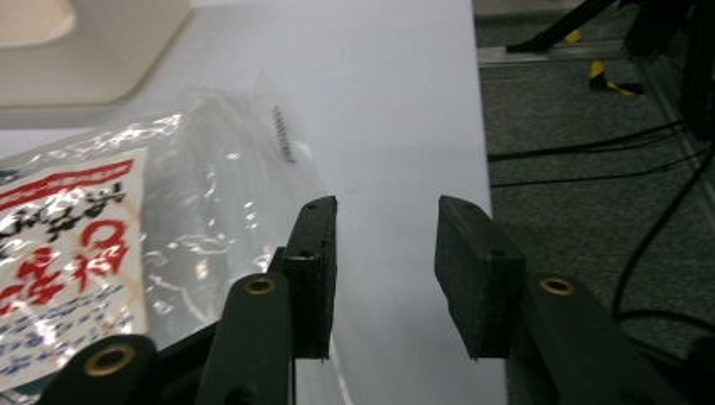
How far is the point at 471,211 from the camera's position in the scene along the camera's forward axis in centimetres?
8.9

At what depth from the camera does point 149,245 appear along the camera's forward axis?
17.1cm

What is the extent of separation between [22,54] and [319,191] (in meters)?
0.186

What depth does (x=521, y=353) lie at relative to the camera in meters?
0.069

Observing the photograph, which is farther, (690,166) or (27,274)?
(690,166)

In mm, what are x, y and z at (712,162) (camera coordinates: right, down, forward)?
(861, -95, 881)

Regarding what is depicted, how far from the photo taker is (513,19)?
1.285 metres

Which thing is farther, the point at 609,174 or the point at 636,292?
the point at 609,174

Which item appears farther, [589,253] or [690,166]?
[690,166]

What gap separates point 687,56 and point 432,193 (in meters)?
1.114

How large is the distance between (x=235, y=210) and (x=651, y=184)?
1.053 metres

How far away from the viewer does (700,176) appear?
0.870 m

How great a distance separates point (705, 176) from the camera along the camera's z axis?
0.873 m

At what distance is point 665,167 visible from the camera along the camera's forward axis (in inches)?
35.63

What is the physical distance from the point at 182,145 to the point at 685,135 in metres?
1.186

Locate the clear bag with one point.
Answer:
(127,237)

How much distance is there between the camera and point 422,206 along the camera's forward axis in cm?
16.3

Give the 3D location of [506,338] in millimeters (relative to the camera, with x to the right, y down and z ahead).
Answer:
(31, 28, 74)
